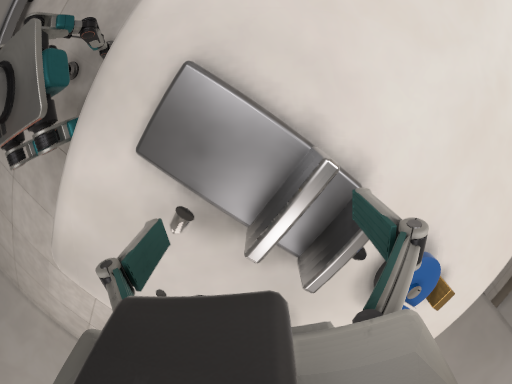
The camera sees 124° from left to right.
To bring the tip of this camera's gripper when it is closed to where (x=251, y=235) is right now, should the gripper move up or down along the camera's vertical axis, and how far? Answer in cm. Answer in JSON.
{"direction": "down", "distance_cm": 2.7}

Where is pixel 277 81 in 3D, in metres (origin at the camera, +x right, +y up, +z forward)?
(0.024, 0.125, 0.247)

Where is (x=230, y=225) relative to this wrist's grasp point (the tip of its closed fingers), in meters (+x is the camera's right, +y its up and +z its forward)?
(-0.034, -0.025, 0.141)

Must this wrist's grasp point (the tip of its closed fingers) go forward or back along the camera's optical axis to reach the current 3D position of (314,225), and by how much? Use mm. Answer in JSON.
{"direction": "forward", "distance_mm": 114}

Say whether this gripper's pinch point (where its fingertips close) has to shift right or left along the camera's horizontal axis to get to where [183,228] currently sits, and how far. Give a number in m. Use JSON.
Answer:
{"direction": "left", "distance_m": 0.079}

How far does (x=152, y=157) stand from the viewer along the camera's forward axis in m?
0.259

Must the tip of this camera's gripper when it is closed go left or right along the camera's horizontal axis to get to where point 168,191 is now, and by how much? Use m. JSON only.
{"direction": "left", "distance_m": 0.116}

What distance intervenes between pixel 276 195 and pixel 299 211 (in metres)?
0.050

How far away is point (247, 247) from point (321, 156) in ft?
0.381

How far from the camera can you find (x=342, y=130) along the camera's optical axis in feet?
0.868

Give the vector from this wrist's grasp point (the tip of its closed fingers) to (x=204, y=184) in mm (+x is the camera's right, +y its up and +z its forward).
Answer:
(-60, 29, 98)

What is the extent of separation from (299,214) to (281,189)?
0.157 feet

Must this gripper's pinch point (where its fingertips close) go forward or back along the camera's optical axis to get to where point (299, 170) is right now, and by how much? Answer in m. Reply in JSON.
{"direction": "forward", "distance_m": 0.066}

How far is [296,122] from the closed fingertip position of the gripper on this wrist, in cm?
14.4

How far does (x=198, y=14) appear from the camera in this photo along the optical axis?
8.59 inches

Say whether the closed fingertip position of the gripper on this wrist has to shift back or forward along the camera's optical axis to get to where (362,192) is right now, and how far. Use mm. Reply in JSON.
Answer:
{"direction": "back", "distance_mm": 21}

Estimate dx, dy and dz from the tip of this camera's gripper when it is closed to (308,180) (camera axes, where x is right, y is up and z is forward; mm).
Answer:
(46, 30, 32)

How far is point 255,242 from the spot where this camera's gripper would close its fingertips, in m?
0.064

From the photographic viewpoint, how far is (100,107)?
25.7 centimetres

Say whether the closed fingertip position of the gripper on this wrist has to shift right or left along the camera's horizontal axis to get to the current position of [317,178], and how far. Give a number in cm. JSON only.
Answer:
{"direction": "right", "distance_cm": 5.4}
